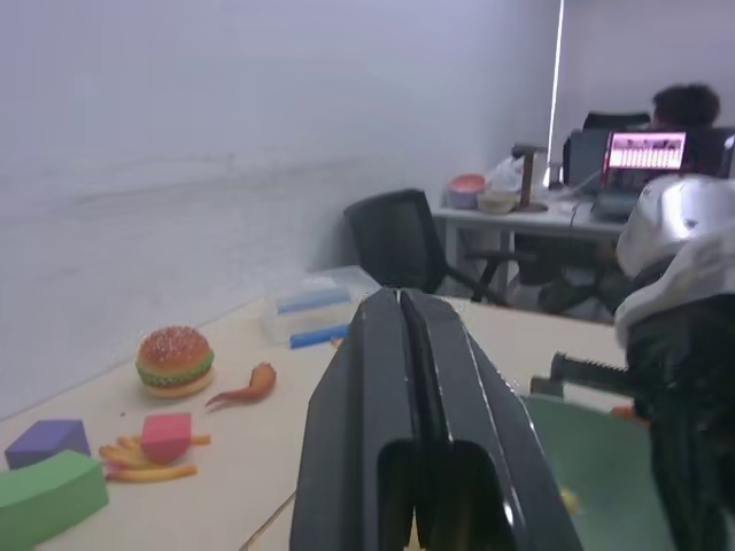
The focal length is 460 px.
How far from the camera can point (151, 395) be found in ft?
1.930

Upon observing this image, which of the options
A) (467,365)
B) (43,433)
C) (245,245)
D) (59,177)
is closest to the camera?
(467,365)

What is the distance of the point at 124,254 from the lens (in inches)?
25.25

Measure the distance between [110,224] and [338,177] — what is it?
47.2 centimetres

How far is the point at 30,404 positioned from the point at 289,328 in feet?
1.248

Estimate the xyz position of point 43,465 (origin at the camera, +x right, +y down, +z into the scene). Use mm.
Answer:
(-278, 162, 383)

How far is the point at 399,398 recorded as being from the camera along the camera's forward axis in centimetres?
6.2

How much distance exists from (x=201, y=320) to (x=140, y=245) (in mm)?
161

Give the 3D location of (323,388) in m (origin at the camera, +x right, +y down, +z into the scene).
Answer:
(-0.007, 0.018, 0.072)

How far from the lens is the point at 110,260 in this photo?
0.628 m

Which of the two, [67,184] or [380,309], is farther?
[67,184]

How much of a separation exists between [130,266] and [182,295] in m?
0.094

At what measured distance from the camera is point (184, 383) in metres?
0.565

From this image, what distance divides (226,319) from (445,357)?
0.773m

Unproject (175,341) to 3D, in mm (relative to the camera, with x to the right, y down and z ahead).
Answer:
(-247, 83, 578)

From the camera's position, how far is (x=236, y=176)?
781 mm

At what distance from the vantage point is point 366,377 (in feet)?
0.209

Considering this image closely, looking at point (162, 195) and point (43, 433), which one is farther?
point (162, 195)

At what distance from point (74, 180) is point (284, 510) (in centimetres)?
49.5

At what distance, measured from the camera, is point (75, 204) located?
0.589m

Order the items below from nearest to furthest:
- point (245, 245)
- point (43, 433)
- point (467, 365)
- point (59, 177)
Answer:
point (467, 365) < point (43, 433) < point (59, 177) < point (245, 245)

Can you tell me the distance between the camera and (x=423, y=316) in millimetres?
77

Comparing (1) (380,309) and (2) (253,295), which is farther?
(2) (253,295)
